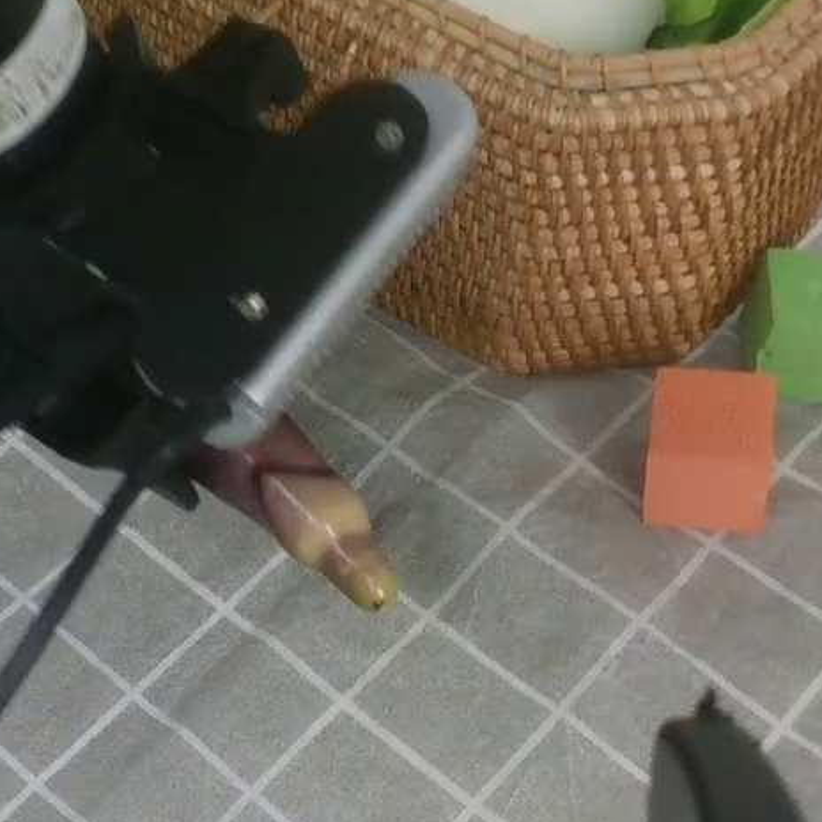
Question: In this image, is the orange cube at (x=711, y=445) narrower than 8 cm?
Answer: yes

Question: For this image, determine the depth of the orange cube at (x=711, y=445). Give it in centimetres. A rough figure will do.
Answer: Looks like 48 cm.

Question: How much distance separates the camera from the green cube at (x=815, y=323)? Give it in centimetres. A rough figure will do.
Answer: It's roughly 51 cm from the lens.

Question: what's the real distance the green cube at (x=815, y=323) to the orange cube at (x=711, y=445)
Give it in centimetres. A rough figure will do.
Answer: It's about 6 cm.

